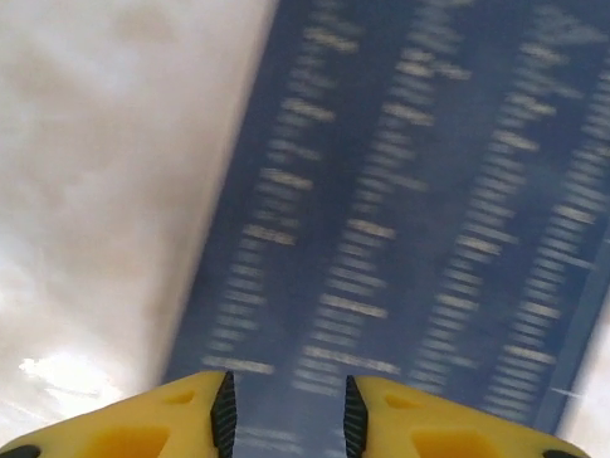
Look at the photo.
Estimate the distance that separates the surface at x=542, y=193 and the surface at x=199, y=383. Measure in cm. About 12.2 cm.
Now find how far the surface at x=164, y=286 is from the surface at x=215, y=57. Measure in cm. About 5.8 cm.
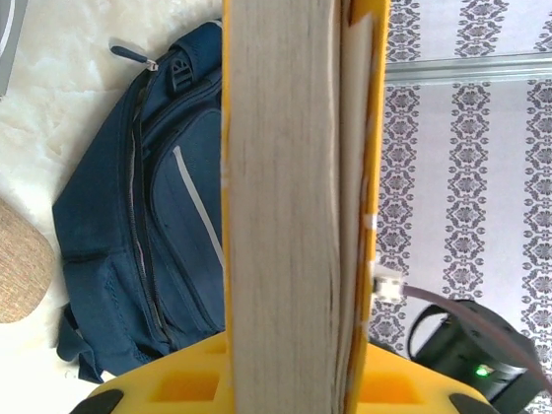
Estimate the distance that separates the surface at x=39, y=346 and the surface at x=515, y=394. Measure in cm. About 34.1 cm.
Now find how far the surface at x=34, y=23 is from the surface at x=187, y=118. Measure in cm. About 14.1 cm.
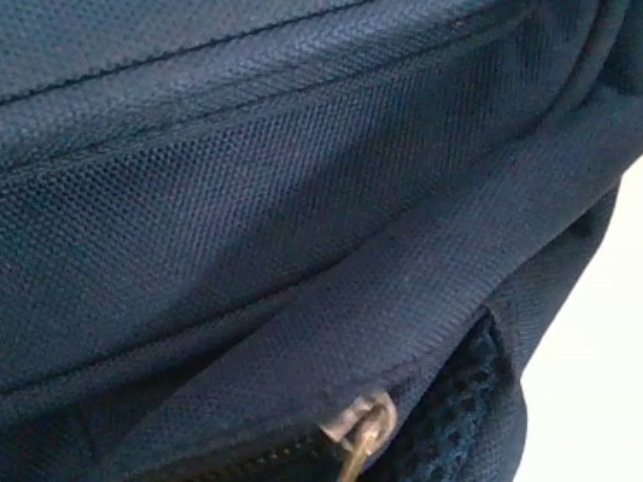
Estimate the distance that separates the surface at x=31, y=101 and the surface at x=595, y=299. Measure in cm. About 16.0 cm.
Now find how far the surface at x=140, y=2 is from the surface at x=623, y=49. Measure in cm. About 9.8 cm.
